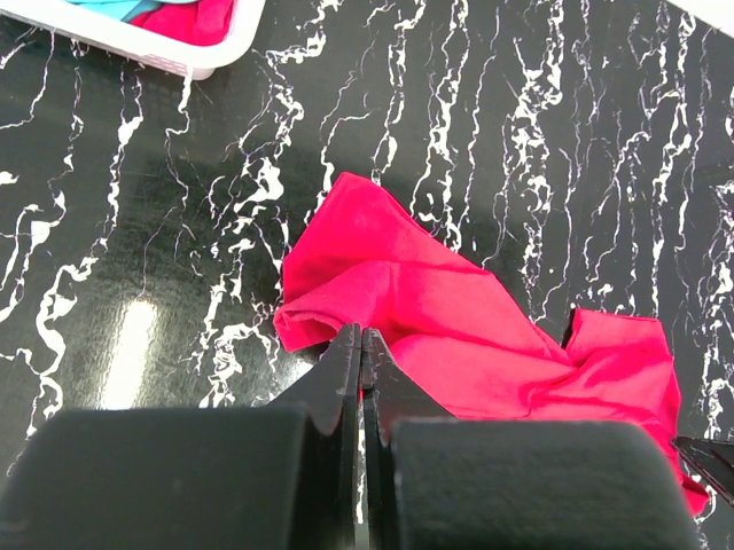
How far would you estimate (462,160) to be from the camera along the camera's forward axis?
480 mm

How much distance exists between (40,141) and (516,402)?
48.6 cm

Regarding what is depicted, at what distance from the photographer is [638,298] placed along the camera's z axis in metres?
0.54

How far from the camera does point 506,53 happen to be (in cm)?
51.0

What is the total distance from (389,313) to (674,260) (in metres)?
0.40

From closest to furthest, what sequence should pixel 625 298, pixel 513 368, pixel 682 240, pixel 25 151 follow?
pixel 25 151 → pixel 513 368 → pixel 625 298 → pixel 682 240

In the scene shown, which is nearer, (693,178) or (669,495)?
(669,495)

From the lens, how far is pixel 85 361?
357 mm

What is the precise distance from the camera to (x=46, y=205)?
1.170ft

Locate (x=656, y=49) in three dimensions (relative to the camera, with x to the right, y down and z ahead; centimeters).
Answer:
(38.2, -30.5, 58.6)

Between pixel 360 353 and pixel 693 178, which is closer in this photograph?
pixel 360 353

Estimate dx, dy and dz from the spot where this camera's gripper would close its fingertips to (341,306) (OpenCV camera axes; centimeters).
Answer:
(-2.0, 0.3, 21.6)

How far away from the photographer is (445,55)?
19.06 inches

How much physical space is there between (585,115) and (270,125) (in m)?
0.38

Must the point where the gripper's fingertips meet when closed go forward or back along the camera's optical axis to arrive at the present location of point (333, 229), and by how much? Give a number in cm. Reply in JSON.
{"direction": "forward", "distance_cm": 26.7}

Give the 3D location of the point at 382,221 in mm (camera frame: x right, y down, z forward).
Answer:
(13, -55, 425)

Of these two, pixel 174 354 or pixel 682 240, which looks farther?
pixel 682 240

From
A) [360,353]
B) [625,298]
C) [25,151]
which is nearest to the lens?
[360,353]

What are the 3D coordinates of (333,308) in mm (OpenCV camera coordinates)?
(-29, 24, 360)

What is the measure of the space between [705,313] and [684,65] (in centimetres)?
33.6

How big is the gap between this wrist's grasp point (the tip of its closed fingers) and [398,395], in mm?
63

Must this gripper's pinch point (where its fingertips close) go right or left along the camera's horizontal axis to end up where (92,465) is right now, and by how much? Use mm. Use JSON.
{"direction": "left", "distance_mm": 17}

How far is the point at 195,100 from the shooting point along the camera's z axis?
0.40 meters

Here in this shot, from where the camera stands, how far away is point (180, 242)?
386 mm

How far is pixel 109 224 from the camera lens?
370mm

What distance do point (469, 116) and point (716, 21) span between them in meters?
0.44

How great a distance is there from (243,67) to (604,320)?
0.47m
